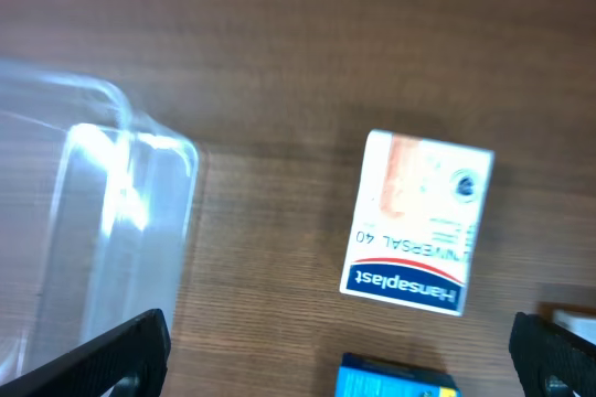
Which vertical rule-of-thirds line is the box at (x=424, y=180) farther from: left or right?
left

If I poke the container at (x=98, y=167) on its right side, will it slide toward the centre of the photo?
no

